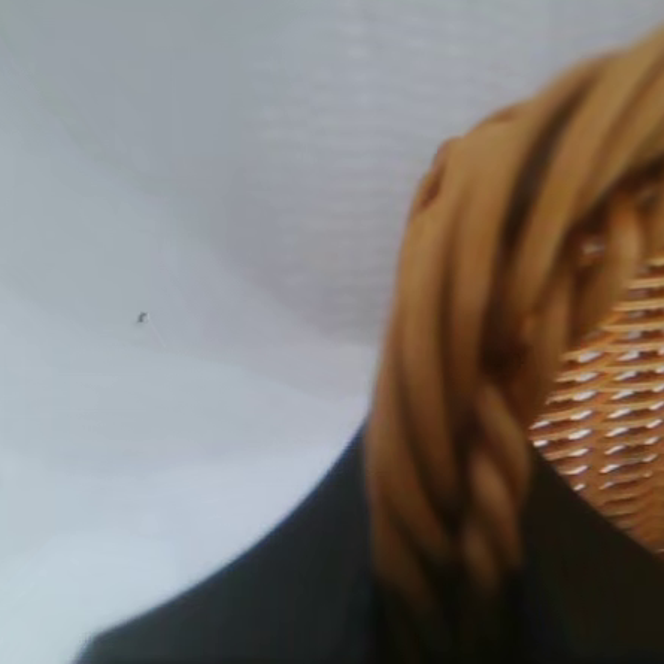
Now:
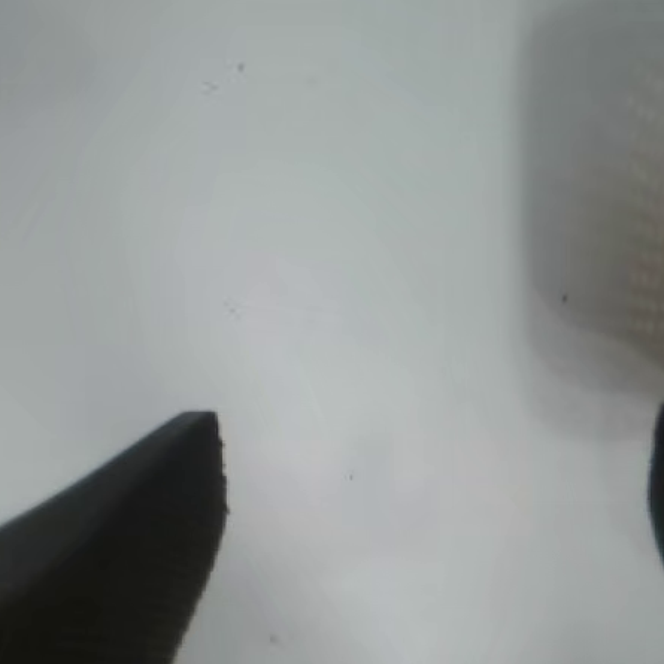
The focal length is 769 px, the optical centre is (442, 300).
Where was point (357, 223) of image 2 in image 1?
out of view
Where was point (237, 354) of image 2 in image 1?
out of view
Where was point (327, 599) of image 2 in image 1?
out of view
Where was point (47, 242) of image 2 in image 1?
out of view
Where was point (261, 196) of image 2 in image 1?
out of view
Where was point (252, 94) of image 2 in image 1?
out of view
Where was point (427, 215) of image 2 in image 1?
out of view
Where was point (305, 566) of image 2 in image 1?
out of view
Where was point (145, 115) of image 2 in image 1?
out of view
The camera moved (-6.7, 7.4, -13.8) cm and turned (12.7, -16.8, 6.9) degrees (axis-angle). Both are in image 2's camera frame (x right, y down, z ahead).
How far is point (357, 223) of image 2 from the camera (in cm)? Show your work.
Match in image 1: out of view, so can't triangulate
Depth ~ 32.9 cm
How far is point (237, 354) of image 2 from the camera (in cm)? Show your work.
Match in image 1: out of view, so can't triangulate
Depth ~ 33.7 cm
